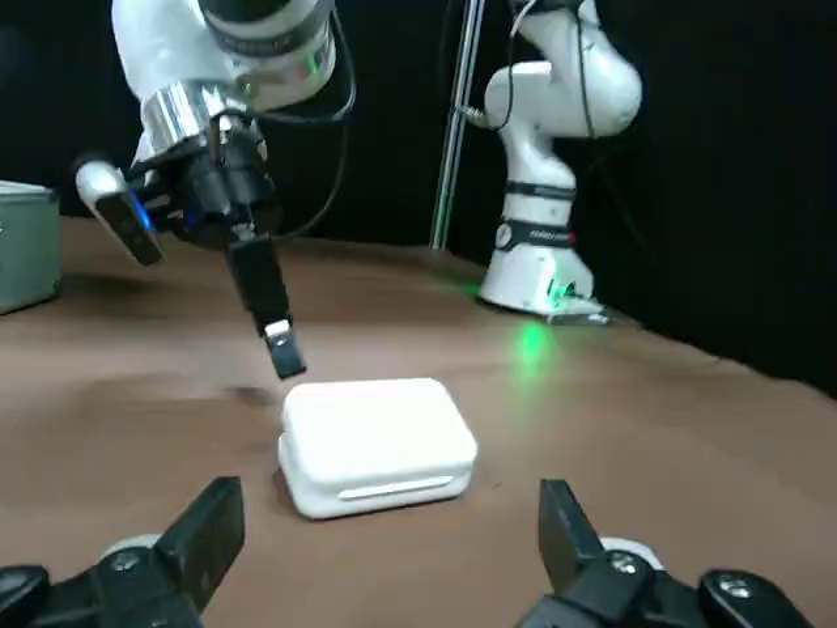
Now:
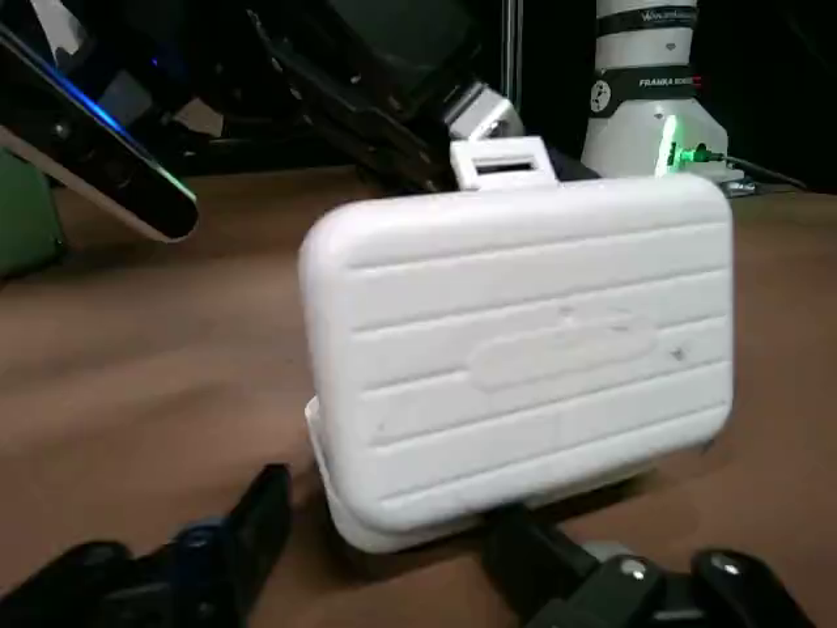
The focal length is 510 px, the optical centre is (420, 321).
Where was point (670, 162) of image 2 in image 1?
[548, 292]
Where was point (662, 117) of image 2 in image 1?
[544, 260]
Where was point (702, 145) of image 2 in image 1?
[573, 284]
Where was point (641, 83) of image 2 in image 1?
[532, 233]
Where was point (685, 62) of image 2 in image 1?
[564, 224]
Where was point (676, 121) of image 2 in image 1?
[555, 263]
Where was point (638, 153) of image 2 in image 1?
[524, 283]
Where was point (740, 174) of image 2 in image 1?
[601, 307]
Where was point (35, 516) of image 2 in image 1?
[115, 478]
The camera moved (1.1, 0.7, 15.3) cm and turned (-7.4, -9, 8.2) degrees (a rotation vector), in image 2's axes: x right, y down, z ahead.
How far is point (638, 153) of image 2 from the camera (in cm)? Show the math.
Match in image 1: (524, 283)
Lens distortion: small
Without the rotation = (524, 283) rotated by (7.4, 9, -8.2) degrees = (602, 191)
Shift in y = 191 − 153 = 38 px
Pixels from centre = 191 − 321 = -130 px
Depth = (focal length × move down − pixels from centre × move ahead) ÷ shift = (510 × 0.7 − (-130) × 15.3) ÷ 38 = (357 − (-1989)) ÷ 38 = 2346 ÷ 38 = 61.7 cm
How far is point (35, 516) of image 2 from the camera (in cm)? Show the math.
Match in image 1: (115, 478)
Lens distortion: small
Without the rotation = (115, 478) rotated by (7.4, 9, -8.2) degrees = (241, 432)
Shift in x = 241 − 35 = 206 px
Pixels from centre = 241 − 420 = -179 px
Depth = (focal length × move right − pixels from centre × move ahead) ÷ shift = (510 × 1.1 − (-179) × 15.3) ÷ 206 = (561 − (-2738.7)) ÷ 206 = 3299.7 ÷ 206 = 16.0 cm
